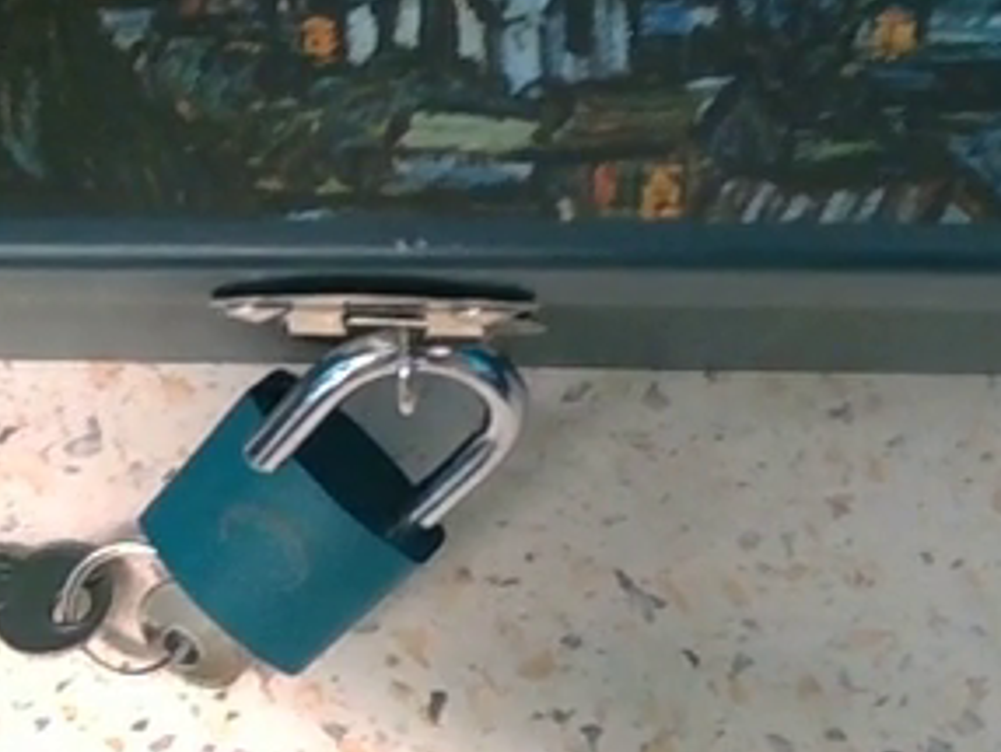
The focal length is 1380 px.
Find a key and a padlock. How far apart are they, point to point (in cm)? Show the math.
Key: at (22, 582), depth ≈ 16.1 cm
Padlock: at (295, 526), depth ≈ 13.6 cm
Offset in the image plane ≈ 3.7 cm
Depth offset = 16.1 - 13.6 = 2.5 cm
Straight-line distance = √(offset in the image plane² + depth offset²) = √(3.7² + 2.5²) = 4.5 cm
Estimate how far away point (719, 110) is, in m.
0.085
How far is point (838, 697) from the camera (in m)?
0.153
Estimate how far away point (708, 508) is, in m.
0.156
